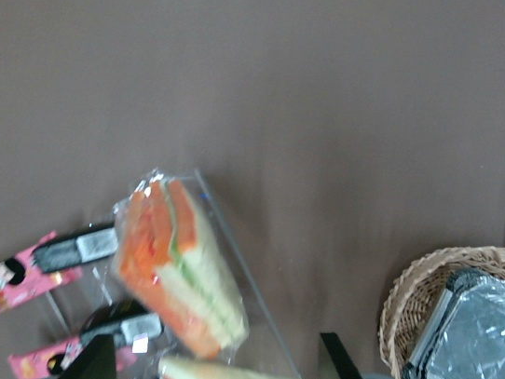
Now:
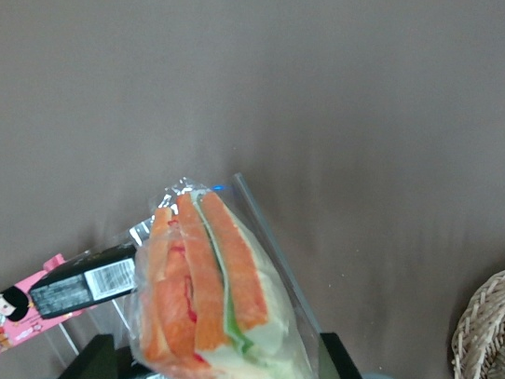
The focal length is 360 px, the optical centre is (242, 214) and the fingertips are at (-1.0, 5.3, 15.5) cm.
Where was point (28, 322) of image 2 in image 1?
[24, 287]
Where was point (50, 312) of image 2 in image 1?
[48, 269]
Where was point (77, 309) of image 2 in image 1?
[69, 269]
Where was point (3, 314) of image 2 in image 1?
[3, 279]
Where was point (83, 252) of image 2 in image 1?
[73, 229]
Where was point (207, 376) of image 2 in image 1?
[161, 293]
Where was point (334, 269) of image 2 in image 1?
[283, 255]
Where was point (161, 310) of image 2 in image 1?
[132, 249]
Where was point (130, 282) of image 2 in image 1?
[111, 248]
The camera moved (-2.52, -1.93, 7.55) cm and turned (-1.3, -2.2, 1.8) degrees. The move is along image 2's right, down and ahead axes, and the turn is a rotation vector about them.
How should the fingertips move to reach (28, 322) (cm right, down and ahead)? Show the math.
In image 1: (24, 287)
Lens distortion: small
With the camera's turn undone = (24, 287) rotated by (1.3, 2.2, -1.8) degrees = (46, 283)
Disparity in y = 283 - 322 = -39 px
Pixels from centre = 283 - 214 = 69 px
Depth = (focal length * move down - pixels from centre * move ahead) / disparity = (360 * (-1.93) - 69 * 7.55) / (-39) = (-694.8 - 520.95) / (-39) = -1215.75 / (-39) = 31.2 cm
Right of the camera: about -18.7 cm
Down from the camera: about 9.5 cm
Offset = (right, down, depth) - fingertips = (-18.7, 9.5, 31.2) - (-1.0, 5.3, 15.5) = (-17.7, 4.2, 15.7) cm
Between the fingers? no
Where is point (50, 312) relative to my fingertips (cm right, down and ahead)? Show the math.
In image 1: (48, 269)
Lens distortion: small
With the camera's turn undone = (48, 269) rotated by (1.3, 2.2, -1.8) degrees = (68, 265)
Disparity in y = 265 - 312 = -47 px
Pixels from centre = 265 - 214 = 51 px
Depth = (focal length * move down - pixels from centre * move ahead) / disparity = (360 * (-1.93) - 51 * 7.55) / (-47) = (-694.8 - 385.05) / (-47) = -1079.85 / (-47) = 23.0 cm
Right of the camera = (x - centre x) * depth / focal length = (50 - 242) * 23.0 / 360 = -12.3 cm
Down from the camera = (y - centre y) * depth / focal length = (312 - 214) * 23.0 / 360 = 6.3 cm
Offset = (right, down, depth) - fingertips = (-12.3, 6.3, 23.0) - (-1.0, 5.3, 15.5) = (-11.3, 1.0, 7.5) cm
Between the fingers? no
